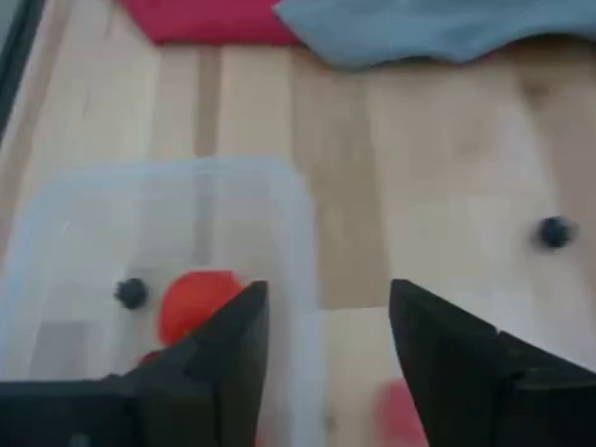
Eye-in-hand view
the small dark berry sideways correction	Right 11.3 cm
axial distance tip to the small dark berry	8.0 cm
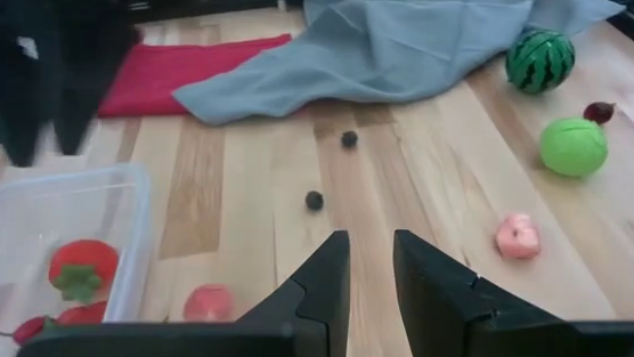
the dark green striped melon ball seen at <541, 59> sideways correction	Right 18.2 cm
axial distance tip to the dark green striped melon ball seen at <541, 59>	27.0 cm
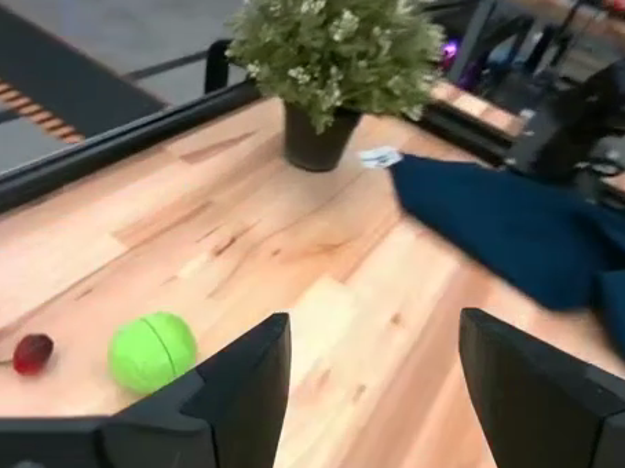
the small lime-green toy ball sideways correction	Left 11.7 cm
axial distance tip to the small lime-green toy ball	12.9 cm
